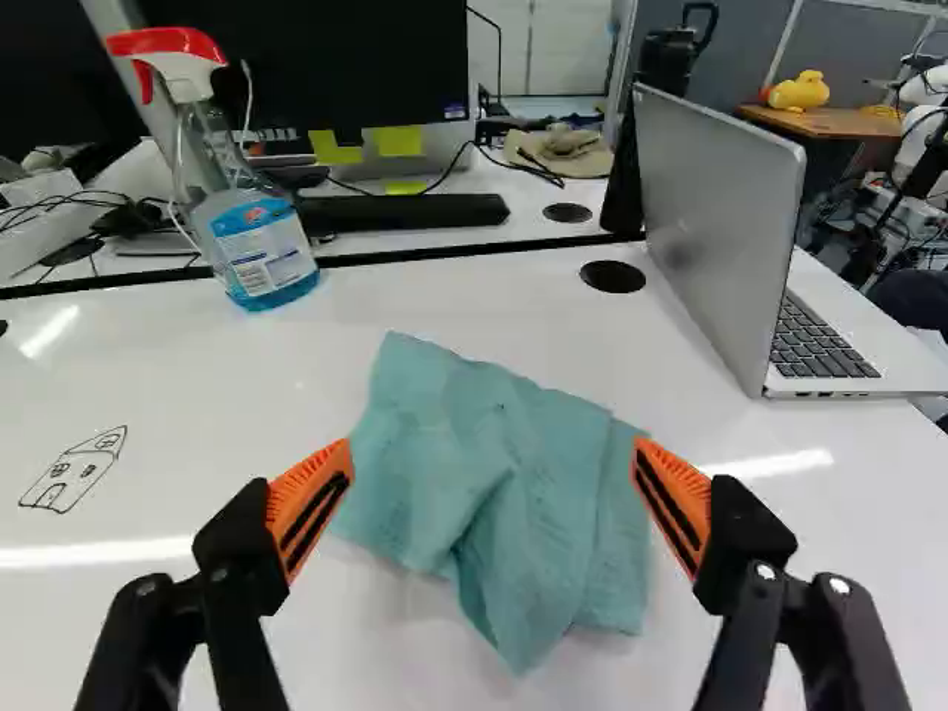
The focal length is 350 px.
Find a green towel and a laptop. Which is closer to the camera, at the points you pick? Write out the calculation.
Green towel: pixel (492, 488), depth: about 21.4 cm
Laptop: pixel (794, 332), depth: about 37.6 cm
Depths: 21.4 < 37.6
Closer to the camera: green towel
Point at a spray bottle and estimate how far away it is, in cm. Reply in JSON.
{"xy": [252, 237], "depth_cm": 38.8}
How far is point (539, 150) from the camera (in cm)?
85.0
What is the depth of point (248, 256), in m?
0.395
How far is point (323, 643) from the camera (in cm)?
20.0
